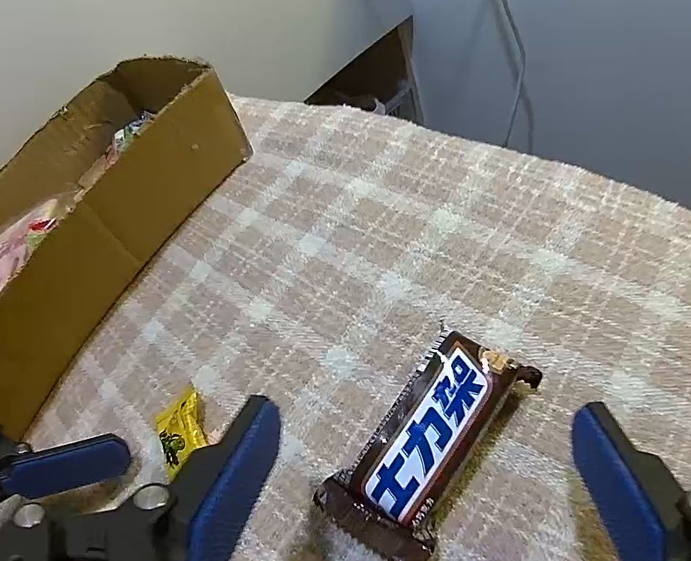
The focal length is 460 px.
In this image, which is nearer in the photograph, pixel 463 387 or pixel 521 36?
pixel 463 387

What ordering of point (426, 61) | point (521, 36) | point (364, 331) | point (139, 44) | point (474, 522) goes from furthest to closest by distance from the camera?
point (426, 61), point (521, 36), point (139, 44), point (364, 331), point (474, 522)

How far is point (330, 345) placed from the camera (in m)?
0.180

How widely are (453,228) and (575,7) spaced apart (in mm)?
468

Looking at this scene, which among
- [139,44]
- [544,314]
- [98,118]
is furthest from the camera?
[139,44]

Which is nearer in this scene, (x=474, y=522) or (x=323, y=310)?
(x=474, y=522)

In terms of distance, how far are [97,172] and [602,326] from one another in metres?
0.358

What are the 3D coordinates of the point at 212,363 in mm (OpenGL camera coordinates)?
(-59, -36, -193)

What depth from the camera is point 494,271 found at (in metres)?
0.176

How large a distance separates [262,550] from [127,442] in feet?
0.277

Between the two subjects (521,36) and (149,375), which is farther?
(521,36)

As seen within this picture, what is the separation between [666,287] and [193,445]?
0.191 meters

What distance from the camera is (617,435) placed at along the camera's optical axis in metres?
0.083

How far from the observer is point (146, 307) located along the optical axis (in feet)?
0.744

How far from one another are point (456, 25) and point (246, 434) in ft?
2.190

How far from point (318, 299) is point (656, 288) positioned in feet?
0.452

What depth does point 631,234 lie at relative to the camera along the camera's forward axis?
164 mm

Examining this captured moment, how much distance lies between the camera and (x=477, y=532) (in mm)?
124

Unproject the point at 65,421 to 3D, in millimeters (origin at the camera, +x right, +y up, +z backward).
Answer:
(-150, -72, -202)

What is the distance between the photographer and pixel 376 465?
128mm

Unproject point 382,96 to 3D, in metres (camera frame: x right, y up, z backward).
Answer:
(0.054, 0.305, -0.718)

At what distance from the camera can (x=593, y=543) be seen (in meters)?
0.109

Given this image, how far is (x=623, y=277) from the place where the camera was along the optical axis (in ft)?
0.508
